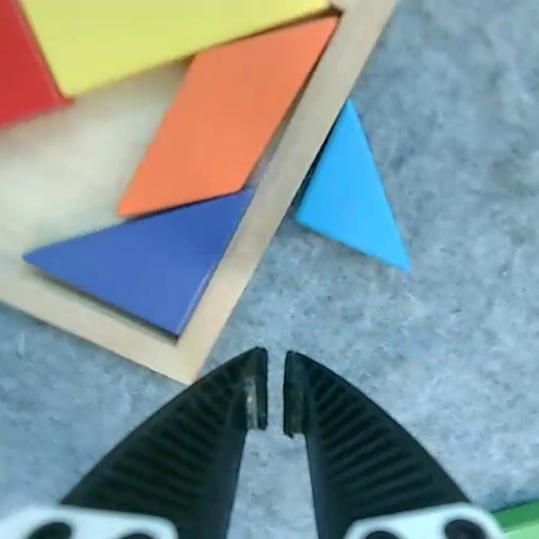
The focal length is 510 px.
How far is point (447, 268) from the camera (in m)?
0.149
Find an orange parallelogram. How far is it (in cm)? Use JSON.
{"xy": [228, 117], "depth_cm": 12.7}
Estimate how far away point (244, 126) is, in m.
0.128
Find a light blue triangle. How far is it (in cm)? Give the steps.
Position in the image: (348, 199)
Edges: (295, 215), (382, 184)
Size in the image = √((382 - 295)² + (215 - 184)²) = 92 px
Physical size ≈ 2.5 cm
Depth = focal length · physical size / size in the image = 510 · 2.5 / 92 = 13.9 cm
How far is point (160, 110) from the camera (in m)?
0.134
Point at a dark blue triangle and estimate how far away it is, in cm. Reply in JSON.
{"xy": [154, 261], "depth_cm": 14.0}
